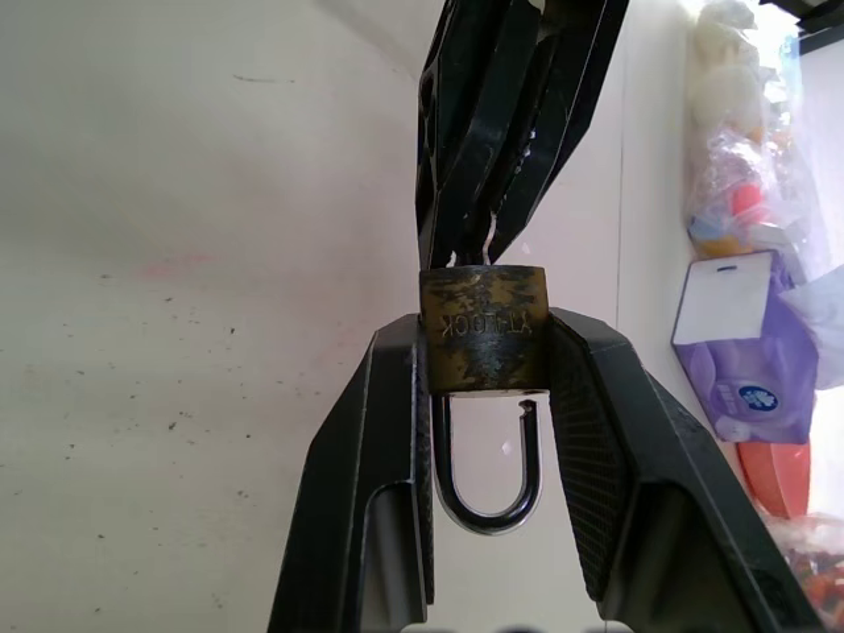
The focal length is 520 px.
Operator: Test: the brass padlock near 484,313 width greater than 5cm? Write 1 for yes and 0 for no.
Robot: 0
